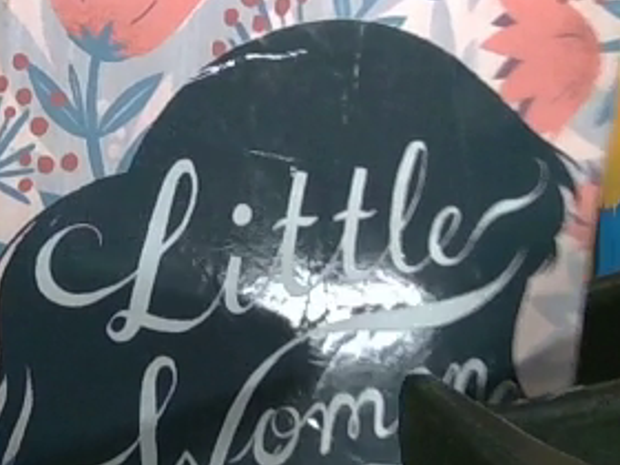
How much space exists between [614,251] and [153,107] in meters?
0.163

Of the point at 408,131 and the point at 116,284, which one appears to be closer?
the point at 116,284

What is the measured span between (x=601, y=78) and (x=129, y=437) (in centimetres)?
12.0

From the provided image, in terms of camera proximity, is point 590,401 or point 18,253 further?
point 590,401

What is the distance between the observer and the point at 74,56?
13.0 cm

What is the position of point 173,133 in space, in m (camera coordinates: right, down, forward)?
(-0.022, -0.016, 0.140)

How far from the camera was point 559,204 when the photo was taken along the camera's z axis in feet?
0.613

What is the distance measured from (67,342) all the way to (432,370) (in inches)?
2.97

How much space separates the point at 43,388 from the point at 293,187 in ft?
0.180

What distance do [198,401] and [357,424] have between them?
0.035 meters

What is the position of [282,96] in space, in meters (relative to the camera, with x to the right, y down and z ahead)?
(-0.005, -0.023, 0.150)

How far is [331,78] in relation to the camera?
0.508 ft

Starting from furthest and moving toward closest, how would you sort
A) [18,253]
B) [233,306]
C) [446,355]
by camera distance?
[446,355] > [233,306] > [18,253]

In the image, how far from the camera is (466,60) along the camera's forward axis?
17.0cm

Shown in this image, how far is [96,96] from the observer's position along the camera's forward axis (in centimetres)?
13.3

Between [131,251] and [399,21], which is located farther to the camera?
[399,21]

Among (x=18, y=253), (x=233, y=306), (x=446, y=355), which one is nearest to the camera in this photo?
(x=18, y=253)

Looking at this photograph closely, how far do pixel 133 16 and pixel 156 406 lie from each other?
0.209 feet

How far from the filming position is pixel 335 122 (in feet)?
0.514

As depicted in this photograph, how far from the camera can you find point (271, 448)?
158 mm

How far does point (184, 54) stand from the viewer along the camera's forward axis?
14.0 centimetres

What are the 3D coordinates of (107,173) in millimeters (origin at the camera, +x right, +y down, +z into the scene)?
(-32, -9, 135)

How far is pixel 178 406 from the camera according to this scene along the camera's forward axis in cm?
14.7
